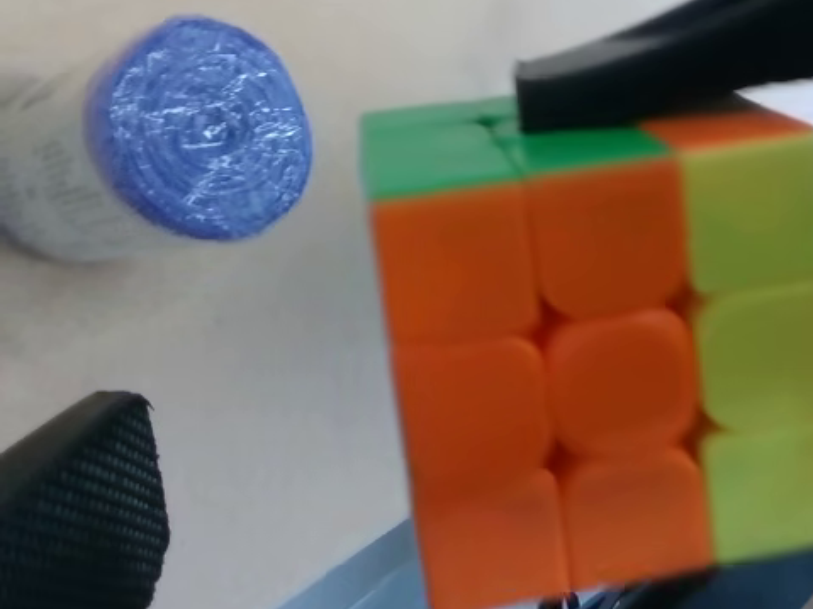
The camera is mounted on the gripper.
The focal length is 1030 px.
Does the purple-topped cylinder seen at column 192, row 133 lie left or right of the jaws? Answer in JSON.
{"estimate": "left"}
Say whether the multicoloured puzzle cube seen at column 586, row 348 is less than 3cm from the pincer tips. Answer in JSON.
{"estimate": true}
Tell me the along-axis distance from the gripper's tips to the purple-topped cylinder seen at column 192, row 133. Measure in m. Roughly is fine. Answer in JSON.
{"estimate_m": 0.18}
